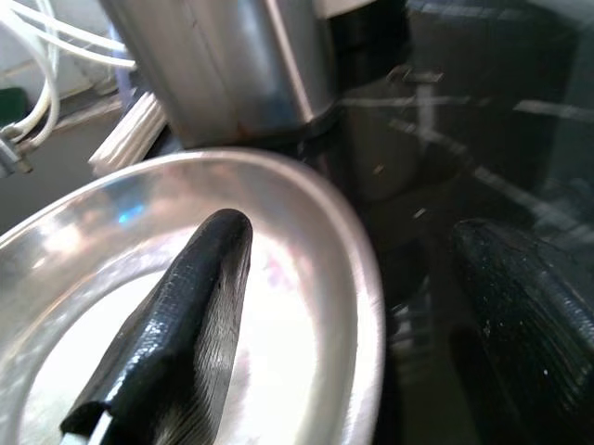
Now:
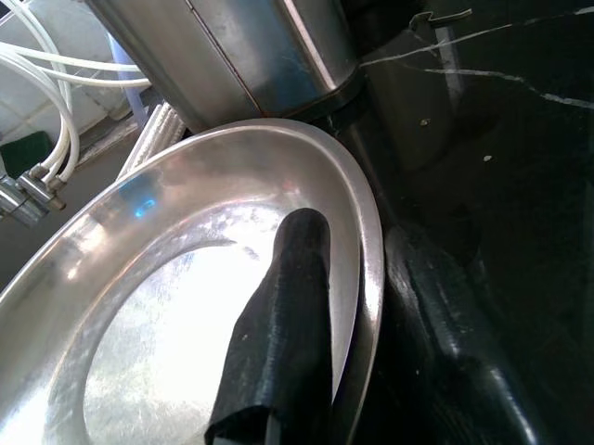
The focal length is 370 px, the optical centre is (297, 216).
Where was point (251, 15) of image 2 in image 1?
[247, 41]
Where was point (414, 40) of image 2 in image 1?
[389, 90]
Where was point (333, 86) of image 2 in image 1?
[310, 117]
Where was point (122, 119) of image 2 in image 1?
[107, 95]
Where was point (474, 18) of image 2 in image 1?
[442, 83]
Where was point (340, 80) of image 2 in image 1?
[317, 112]
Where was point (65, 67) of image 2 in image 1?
[58, 32]
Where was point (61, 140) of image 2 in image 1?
[41, 103]
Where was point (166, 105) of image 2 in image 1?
[153, 96]
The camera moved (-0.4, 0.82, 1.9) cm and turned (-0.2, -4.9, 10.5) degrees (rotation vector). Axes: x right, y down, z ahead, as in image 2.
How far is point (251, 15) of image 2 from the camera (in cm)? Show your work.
In image 1: (247, 41)
Lens distortion: small
Corrected for the turn = (247, 41) rotated by (0.2, 4.9, -10.5) degrees = (248, 50)
Parallax in y = 50 - 15 = 35 px
Pixels from centre = 50 - 216 = -166 px
Depth = (focal length × move down - pixels from centre × move ahead) / parallax = (370 × 0.82 - (-166) × 1.9) / 35 = (303.4 - (-315.4)) / 35 = 618.8 / 35 = 17.7 cm
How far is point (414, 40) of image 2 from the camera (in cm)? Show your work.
In image 1: (389, 90)
Lens distortion: small
Corrected for the turn = (389, 90) rotated by (0.2, 4.9, -10.5) degrees = (398, 68)
Parallax in y = 68 - 40 = 28 px
Pixels from centre = 68 - 216 = -148 px
Depth = (focal length × move down - pixels from centre × move ahead) / parallax = (370 × 0.82 - (-148) × 1.9) / 28 = (303.4 - (-281.2)) / 28 = 584.6 / 28 = 20.9 cm
